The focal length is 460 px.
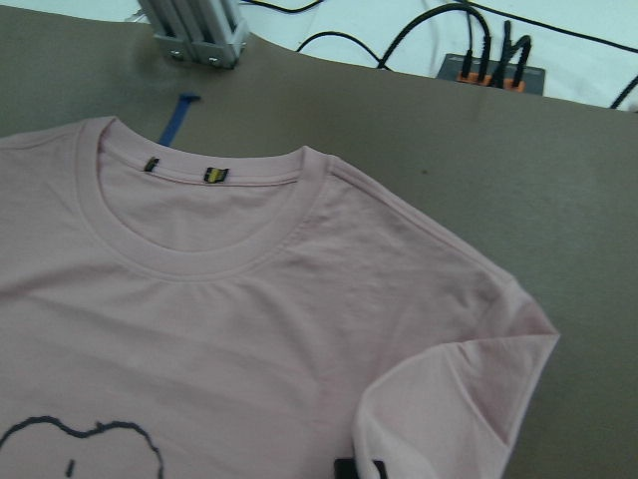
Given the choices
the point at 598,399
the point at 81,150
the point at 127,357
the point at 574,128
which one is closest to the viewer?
the point at 598,399

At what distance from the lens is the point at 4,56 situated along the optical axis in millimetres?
398

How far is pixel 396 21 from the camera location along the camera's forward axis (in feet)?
1.65

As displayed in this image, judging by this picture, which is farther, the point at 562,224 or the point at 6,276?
the point at 6,276

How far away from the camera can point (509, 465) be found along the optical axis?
22.9 cm

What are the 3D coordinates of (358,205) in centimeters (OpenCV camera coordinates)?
(2.5, -2.1, 29.8)

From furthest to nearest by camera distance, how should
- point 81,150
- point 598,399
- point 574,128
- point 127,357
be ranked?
point 81,150 > point 574,128 > point 127,357 > point 598,399

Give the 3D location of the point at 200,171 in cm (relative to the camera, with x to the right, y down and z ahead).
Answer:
(-8.4, -4.7, 32.3)

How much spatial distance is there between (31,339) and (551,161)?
1.137 ft

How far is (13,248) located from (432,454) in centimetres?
29.6

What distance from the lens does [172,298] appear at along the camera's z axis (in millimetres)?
287

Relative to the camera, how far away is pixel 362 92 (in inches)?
13.17

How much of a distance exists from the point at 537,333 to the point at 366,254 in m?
0.10

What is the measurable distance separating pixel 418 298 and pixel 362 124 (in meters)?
0.13

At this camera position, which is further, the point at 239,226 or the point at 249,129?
the point at 249,129

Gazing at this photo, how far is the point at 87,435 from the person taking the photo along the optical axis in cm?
25.9

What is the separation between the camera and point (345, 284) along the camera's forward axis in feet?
0.91

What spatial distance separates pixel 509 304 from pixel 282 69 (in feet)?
0.76

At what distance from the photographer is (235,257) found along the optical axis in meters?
0.29

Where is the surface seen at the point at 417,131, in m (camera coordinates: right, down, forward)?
(0.066, -0.073, 0.316)

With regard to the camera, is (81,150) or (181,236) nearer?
(181,236)

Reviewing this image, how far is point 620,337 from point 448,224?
110 millimetres

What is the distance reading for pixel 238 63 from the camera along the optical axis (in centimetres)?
35.3
